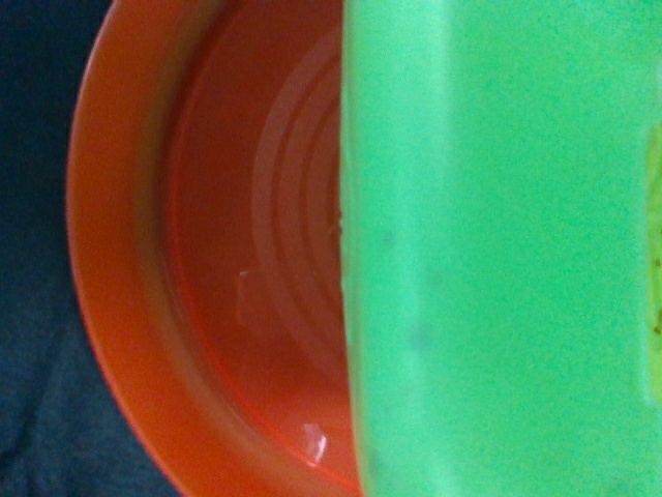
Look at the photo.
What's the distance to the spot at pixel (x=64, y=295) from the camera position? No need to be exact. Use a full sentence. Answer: The distance between the lens and the spot at pixel (x=64, y=295) is 0.16 meters.
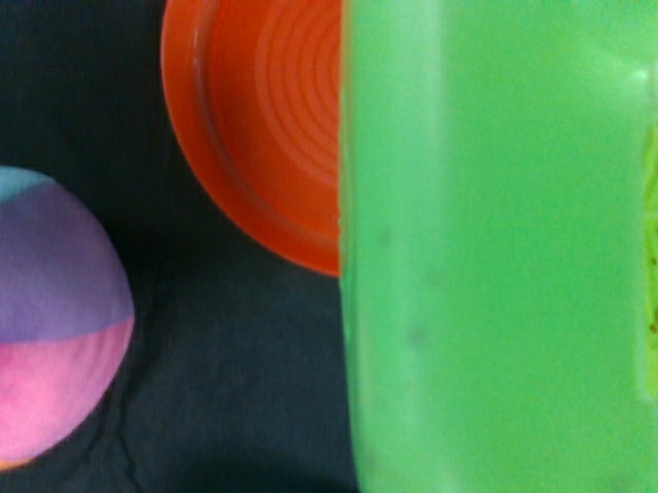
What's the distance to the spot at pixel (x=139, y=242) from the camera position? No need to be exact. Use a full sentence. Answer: The distance between the lens and the spot at pixel (x=139, y=242) is 0.28 meters.
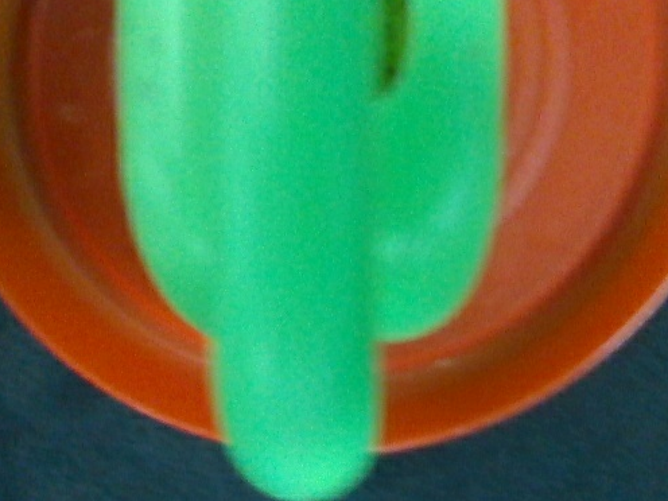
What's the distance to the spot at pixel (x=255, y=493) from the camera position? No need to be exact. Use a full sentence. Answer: The distance between the lens and the spot at pixel (x=255, y=493) is 0.20 meters.
